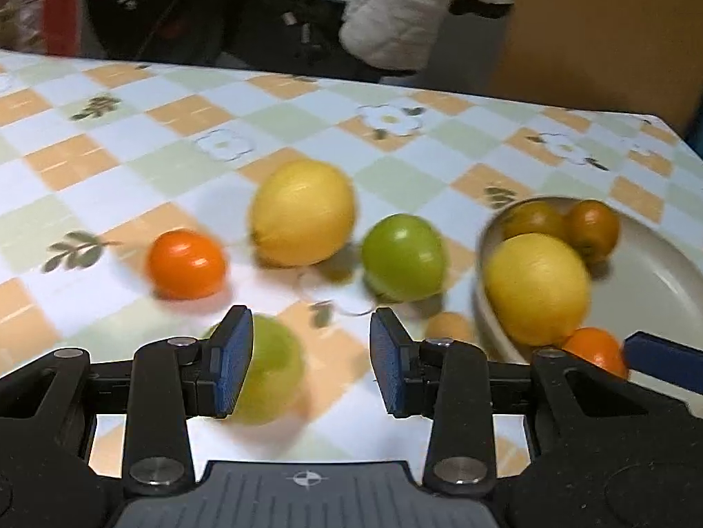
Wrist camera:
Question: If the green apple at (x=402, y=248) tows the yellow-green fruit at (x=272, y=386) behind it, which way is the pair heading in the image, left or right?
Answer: right

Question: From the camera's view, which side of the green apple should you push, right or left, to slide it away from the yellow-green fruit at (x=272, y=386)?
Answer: left

